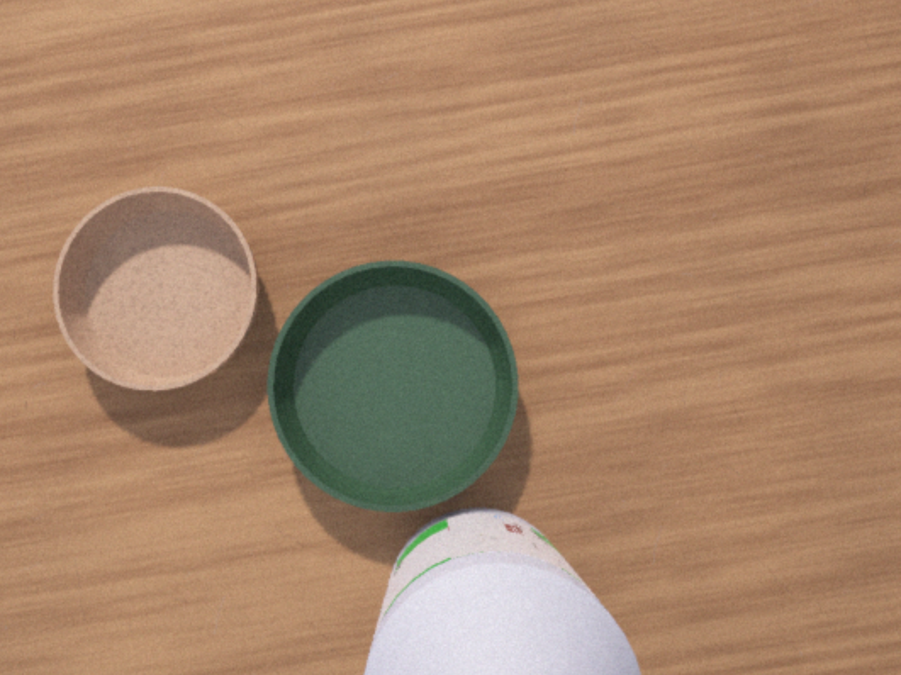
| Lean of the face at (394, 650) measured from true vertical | 34° |
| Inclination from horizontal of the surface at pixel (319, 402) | 0° |
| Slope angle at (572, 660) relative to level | 56° |
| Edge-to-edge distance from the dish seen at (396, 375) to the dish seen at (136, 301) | 1.1 cm |
